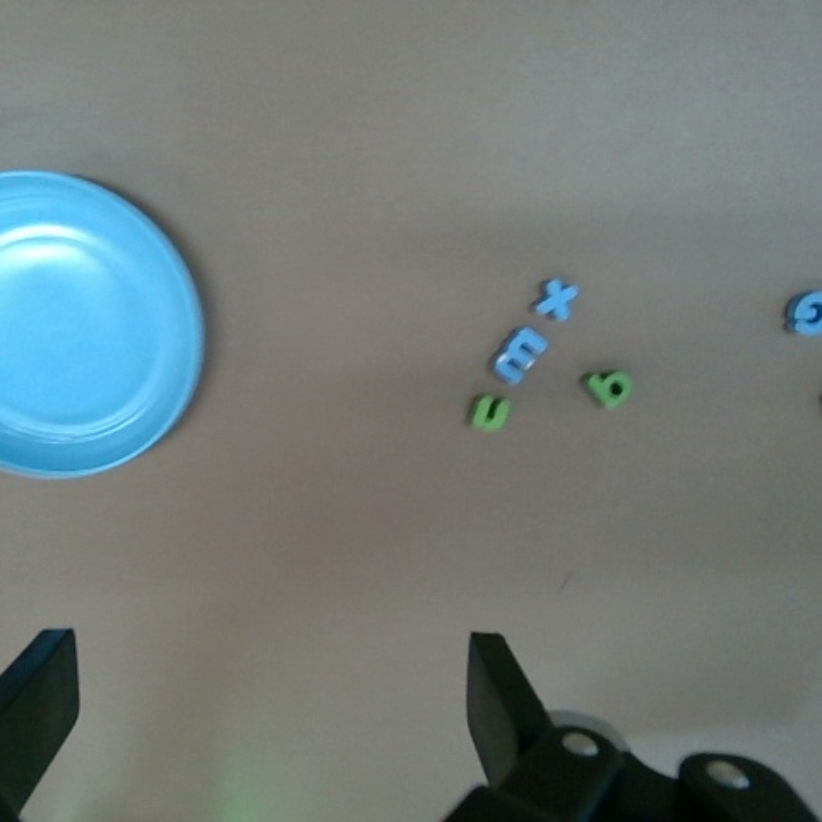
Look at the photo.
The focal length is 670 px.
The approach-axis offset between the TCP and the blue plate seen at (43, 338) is 29 centimetres.
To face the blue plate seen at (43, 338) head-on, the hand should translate 17 centimetres to the left and 9 centimetres up.
